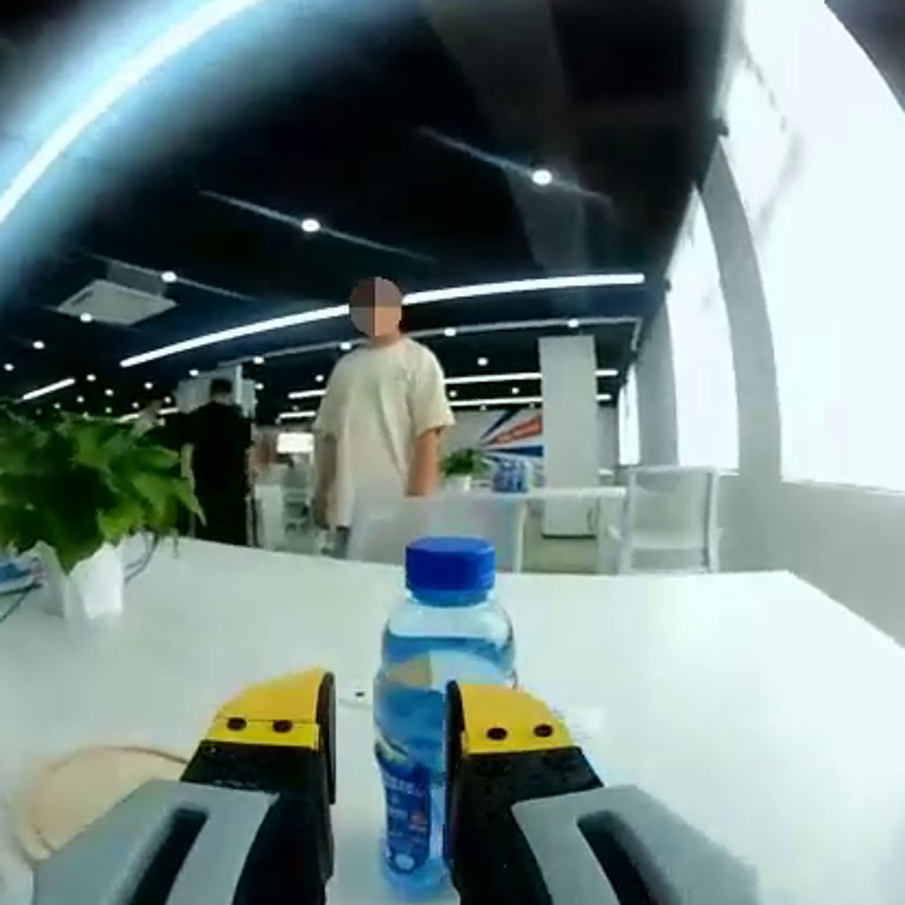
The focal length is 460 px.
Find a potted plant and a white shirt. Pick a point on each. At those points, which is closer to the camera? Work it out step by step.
Potted plant: pixel (70, 485), depth ≈ 51.7 cm
White shirt: pixel (384, 395), depth ≈ 161.4 cm
Compare the depths: 51.7 < 161.4
Closer to the camera: potted plant
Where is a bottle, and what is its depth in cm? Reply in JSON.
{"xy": [448, 635], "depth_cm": 17.9}
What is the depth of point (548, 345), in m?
5.329
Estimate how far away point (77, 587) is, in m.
0.561
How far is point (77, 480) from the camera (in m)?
0.520
